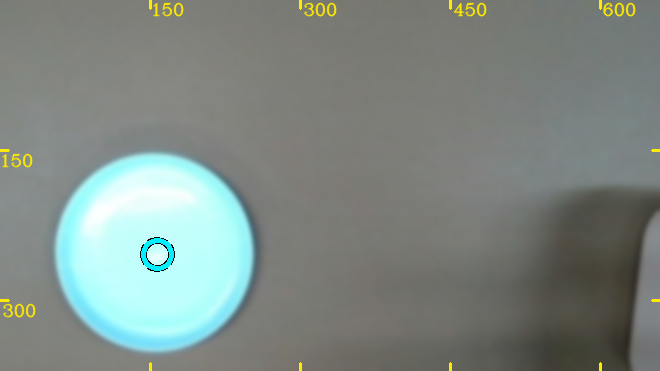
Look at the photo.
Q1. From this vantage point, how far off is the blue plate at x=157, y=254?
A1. 0.598 meters

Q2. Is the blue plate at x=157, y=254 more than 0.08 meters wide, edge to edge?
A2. yes

